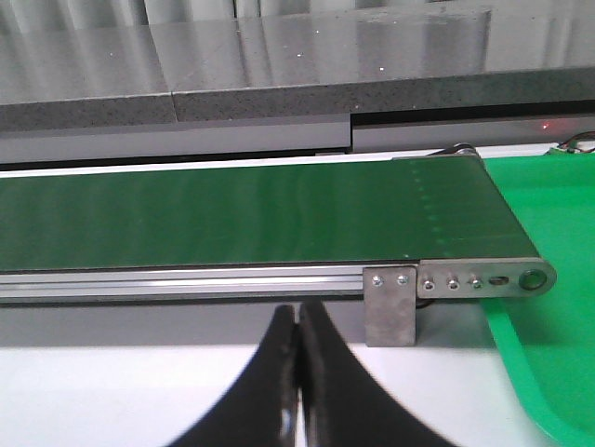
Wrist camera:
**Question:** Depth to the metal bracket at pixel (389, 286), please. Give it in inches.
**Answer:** 11.4 inches.

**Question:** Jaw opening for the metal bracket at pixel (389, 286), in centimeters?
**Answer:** 3.2 centimeters.

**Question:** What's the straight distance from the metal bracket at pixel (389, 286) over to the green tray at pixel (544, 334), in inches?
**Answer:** 4.4 inches.

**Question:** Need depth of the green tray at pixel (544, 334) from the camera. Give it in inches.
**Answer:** 12.0 inches.

